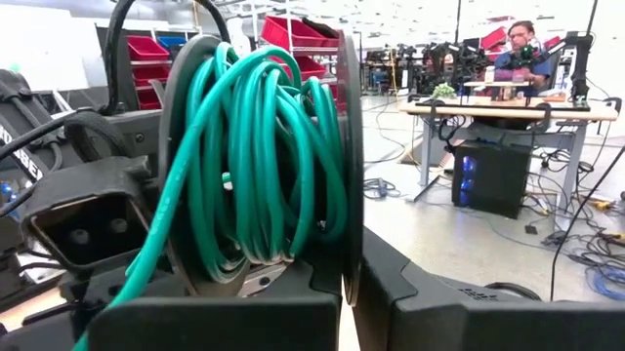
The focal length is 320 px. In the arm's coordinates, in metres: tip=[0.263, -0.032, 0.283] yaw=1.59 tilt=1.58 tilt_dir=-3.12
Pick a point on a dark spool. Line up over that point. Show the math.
Dark spool: pixel (353, 166)
Where the gripper would land: (344, 230)
Gap right in the image: about 0.003 m
Gap up in the image: about -0.021 m, after correcting for the viewing angle (in raw pixels, the point is above the landing spot)
Image right, in the arm's axes = (cos(yaw), sin(yaw)) = (cos(1.59), sin(1.59)) = (-0.019, 1.000)
Image up, in the arm's axes = (-sin(yaw), cos(yaw)) = (-1.000, -0.019)
Move = gap right * image right + gap up * image up = 0.003 * (-0.019, 1.000) + (-0.021) * (-1.000, -0.019) = (0.021, 0.003) m
Target = tip + move = (0.263, -0.032) + (0.021, 0.003) = (0.284, -0.029) m
Length of the move = sqrt(0.021^2 + 0.003^2) = 0.021 m
Lined up before the move (within 0.02 m)? 0.021 >= 0.02, so no
